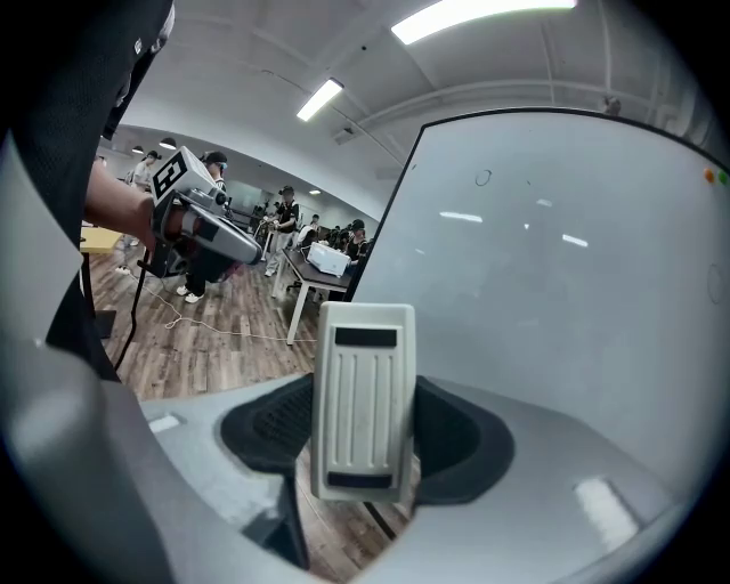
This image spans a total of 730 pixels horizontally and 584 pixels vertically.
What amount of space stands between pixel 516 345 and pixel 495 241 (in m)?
0.207

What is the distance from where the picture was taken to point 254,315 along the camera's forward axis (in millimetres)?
1873

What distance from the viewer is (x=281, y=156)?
3.035 metres

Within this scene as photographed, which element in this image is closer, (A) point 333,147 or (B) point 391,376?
(B) point 391,376

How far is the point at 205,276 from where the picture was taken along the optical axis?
0.189m

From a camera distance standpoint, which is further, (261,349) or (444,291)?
(261,349)

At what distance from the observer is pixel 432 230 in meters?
0.425

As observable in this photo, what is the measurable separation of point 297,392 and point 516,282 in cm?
37.1

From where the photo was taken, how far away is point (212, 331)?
1.297 metres

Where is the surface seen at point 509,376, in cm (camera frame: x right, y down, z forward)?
(25.8, 15.4, 23.8)

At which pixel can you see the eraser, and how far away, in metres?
(366, 399), 0.075 metres

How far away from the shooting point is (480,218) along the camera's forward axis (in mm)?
328

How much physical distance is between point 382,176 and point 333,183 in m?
1.459

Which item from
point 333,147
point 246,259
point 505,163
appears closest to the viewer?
point 246,259

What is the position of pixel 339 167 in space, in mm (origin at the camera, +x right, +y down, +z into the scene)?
(-680, -3155, 3782)

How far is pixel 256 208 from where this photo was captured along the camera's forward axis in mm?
4004

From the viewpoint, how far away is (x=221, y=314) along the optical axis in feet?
5.157

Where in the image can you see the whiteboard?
(558, 274)

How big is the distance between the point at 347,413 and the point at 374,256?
55.5 cm
